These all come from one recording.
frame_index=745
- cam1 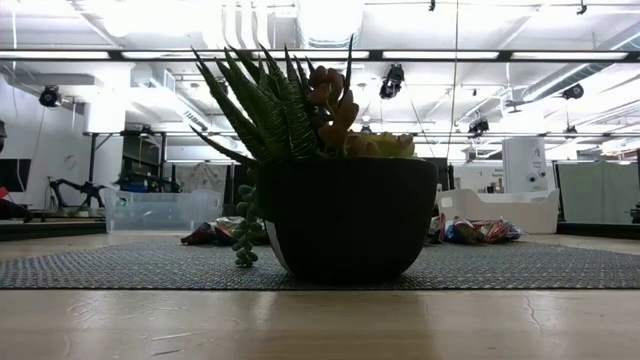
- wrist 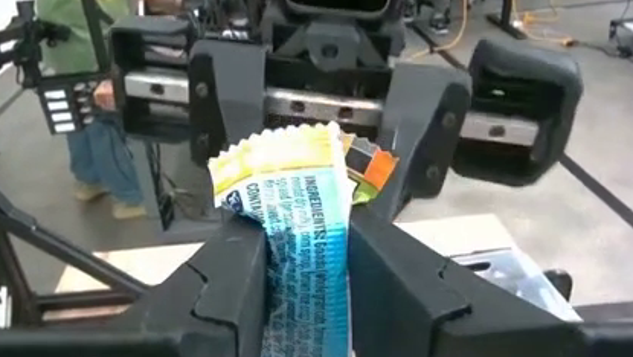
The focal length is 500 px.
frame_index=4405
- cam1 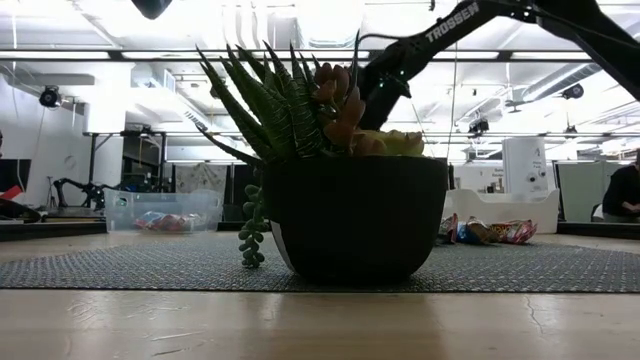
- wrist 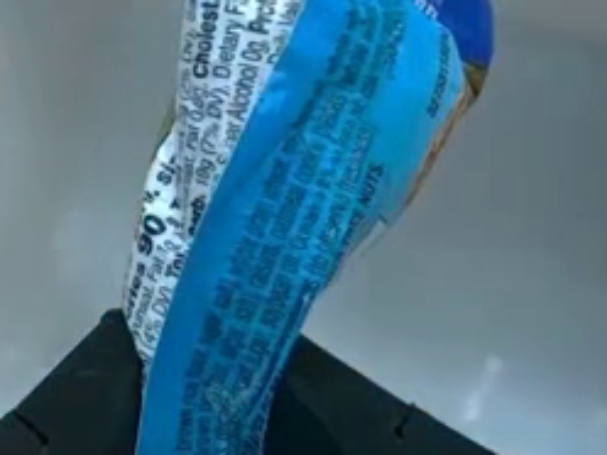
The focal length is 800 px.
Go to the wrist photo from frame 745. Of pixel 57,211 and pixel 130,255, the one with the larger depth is pixel 57,211.
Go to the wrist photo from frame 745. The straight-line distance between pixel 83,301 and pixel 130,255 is 0.132 metres.
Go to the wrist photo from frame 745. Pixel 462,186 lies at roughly 2.558 metres from the camera.
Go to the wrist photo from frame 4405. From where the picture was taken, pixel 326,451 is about 0.075 metres away.
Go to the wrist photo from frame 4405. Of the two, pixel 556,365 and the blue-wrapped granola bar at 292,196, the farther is pixel 556,365.
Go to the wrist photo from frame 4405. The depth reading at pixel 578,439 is 0.207 metres.
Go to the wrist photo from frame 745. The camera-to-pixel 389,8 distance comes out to 0.191 metres.
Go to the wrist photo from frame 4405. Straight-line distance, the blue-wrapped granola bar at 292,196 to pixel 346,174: 0.006 metres.
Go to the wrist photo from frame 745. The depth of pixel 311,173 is 0.092 metres.
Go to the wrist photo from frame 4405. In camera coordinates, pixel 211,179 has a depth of 0.078 metres.
